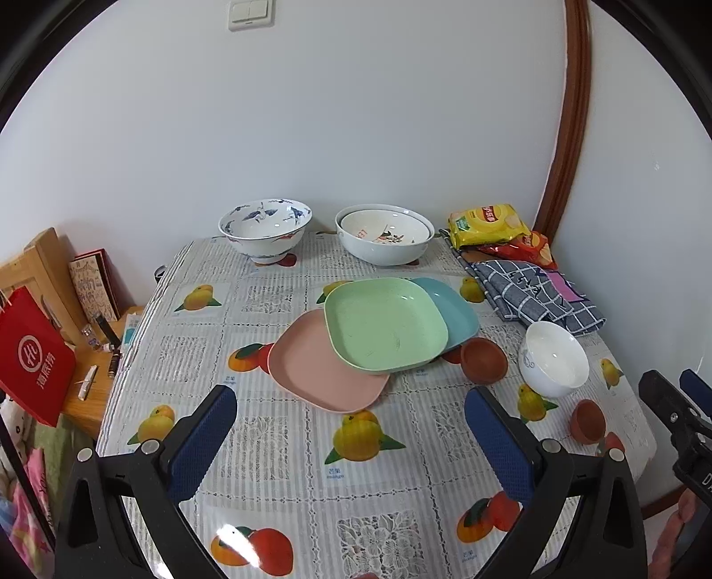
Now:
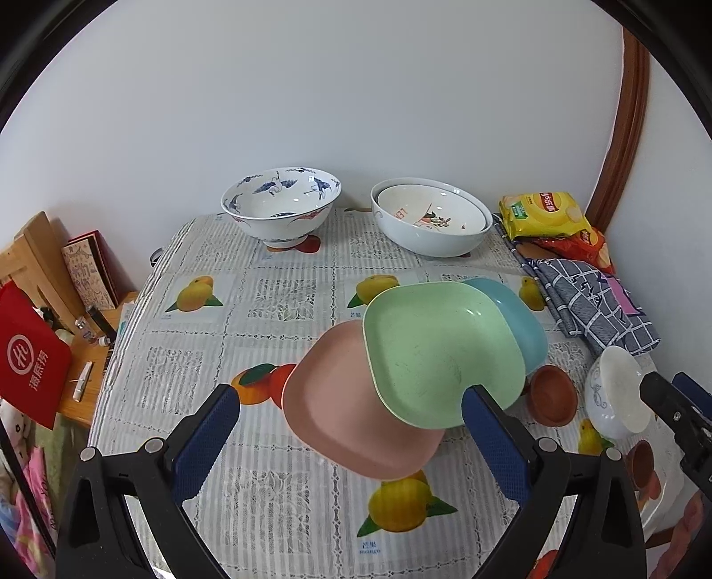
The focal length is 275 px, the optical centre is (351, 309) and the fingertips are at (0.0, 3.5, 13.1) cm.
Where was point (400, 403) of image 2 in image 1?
[353, 361]
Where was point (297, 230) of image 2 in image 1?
[278, 248]
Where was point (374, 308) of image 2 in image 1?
[332, 298]
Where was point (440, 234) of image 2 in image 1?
[390, 246]
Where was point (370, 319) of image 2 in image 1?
[329, 306]
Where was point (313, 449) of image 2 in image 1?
[291, 399]
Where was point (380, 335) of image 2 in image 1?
[337, 316]
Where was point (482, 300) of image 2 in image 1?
[415, 289]
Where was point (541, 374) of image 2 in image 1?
[472, 344]
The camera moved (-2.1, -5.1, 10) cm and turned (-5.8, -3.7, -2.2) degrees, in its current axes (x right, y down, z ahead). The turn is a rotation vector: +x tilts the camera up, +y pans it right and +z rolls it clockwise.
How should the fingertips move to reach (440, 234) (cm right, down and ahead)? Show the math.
Same point in image 1: (390, 246)
Lens distortion: too large to triangulate
Estimated depth ≈ 32.8 cm
Right of the camera ≈ 11.4 cm
Down from the camera ≈ -9.6 cm
Offset = (right, down, depth) − fingertips = (11.4, -9.6, 32.8) − (0.0, 3.5, 13.1) = (11.4, -13.1, 19.7) cm
If I closed now, would that point be between the fingertips? no
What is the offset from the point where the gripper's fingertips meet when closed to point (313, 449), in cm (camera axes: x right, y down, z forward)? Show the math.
Same point in image 1: (291, 399)
Lens distortion: too large to triangulate
Estimated depth ≈ 19.5 cm
Right of the camera ≈ -3.0 cm
Down from the camera ≈ 11.0 cm
Offset = (right, down, depth) − fingertips = (-3.0, 11.0, 19.5) − (0.0, 3.5, 13.1) = (-3.0, 7.5, 6.4) cm
If I closed now, would that point be between the fingertips? no
